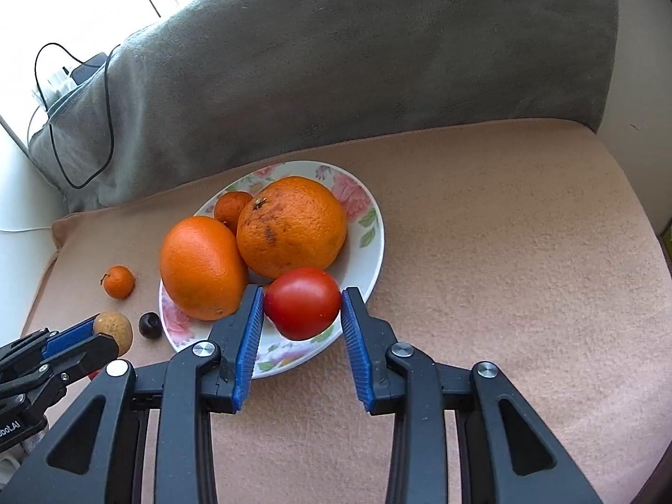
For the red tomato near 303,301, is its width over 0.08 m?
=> no
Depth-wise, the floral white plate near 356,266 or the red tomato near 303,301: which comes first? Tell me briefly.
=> It looks like the red tomato is nearer.
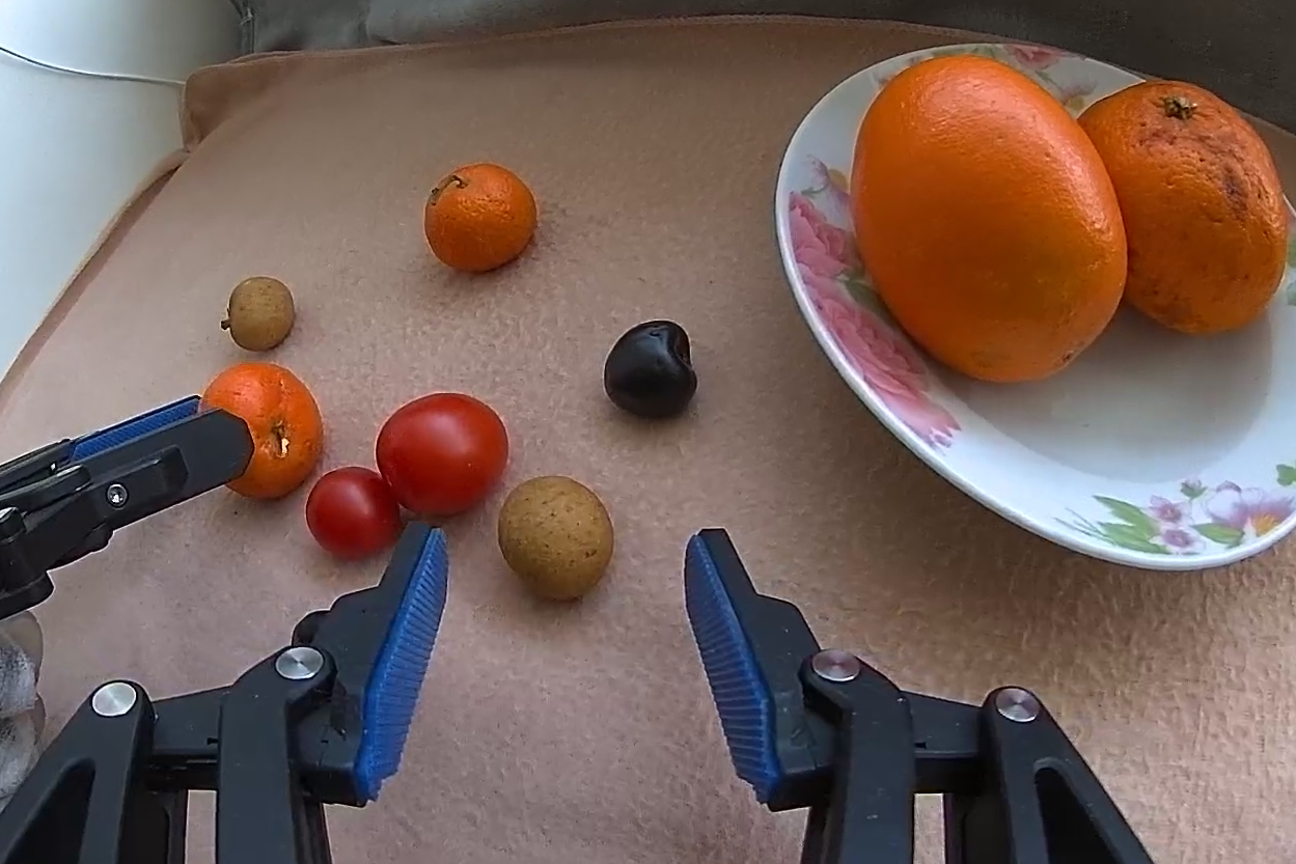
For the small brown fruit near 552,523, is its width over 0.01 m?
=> yes
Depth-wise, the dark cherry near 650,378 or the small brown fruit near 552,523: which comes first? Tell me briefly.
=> It looks like the small brown fruit is nearer.
